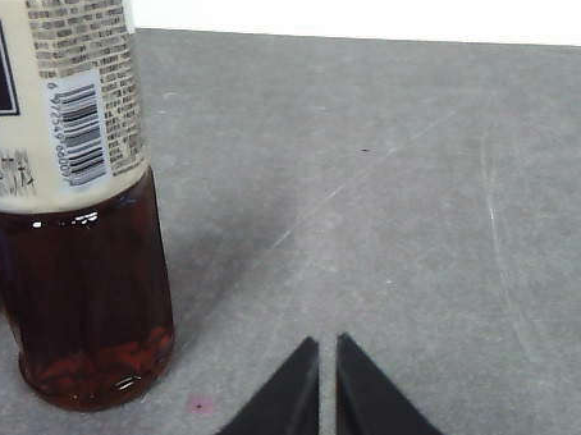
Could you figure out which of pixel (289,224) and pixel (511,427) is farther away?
Looks like pixel (289,224).

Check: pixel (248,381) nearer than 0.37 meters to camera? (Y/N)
Y.

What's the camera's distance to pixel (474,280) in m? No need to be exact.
Pixel (474,280) sits about 0.32 meters away.

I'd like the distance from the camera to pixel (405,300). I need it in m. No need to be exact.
The camera is 0.31 meters from pixel (405,300).

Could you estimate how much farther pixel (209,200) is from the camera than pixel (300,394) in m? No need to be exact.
0.29 meters, approximately.

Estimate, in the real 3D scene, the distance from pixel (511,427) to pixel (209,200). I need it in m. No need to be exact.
Best guess: 0.23 meters.

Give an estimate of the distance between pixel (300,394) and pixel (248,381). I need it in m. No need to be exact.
It comes to 0.17 meters.

